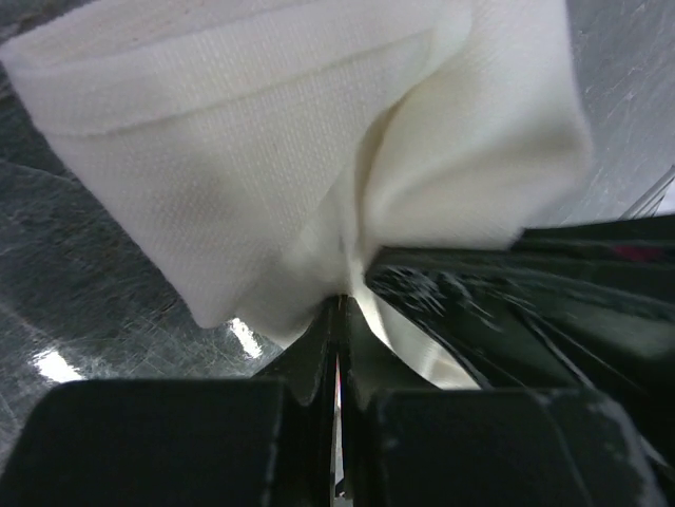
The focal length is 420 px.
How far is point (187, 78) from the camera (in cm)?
6.3
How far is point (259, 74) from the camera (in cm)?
6.6
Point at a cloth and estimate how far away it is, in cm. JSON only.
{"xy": [266, 142], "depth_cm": 7.2}
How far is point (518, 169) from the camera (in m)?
0.099
